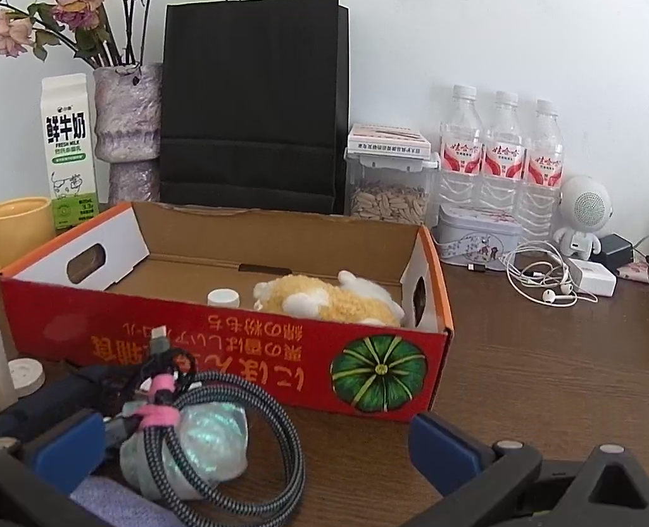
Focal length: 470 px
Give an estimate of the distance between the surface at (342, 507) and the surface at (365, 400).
My estimate is 7.9 centimetres.
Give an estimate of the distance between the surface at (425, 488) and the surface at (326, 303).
My estimate is 13.3 centimetres.
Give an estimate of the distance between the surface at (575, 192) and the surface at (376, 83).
My estimate is 32.5 centimetres.
